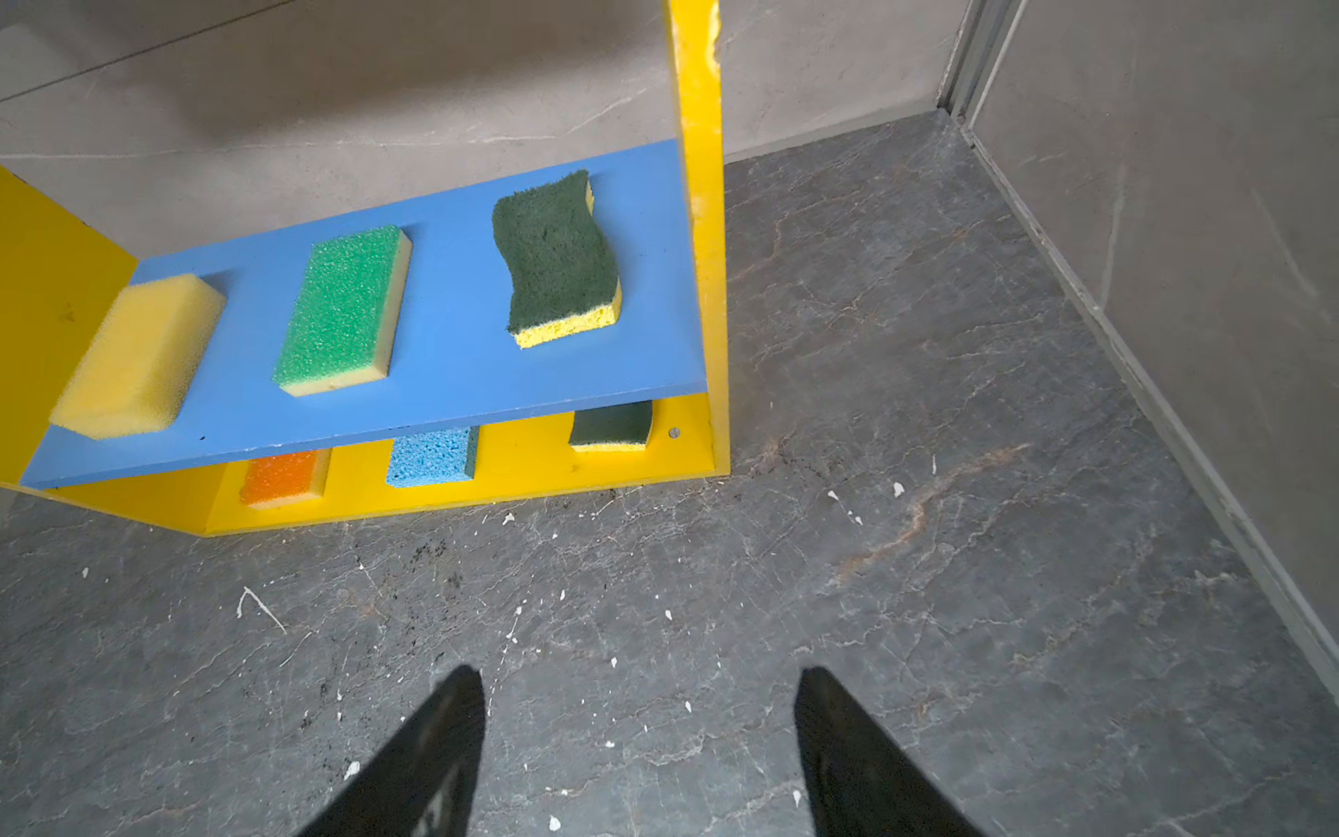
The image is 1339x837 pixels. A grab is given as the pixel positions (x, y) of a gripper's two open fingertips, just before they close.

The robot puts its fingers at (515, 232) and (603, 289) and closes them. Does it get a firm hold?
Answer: No

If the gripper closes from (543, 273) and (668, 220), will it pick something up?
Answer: No

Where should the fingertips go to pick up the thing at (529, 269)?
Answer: [[496, 285], [622, 240]]

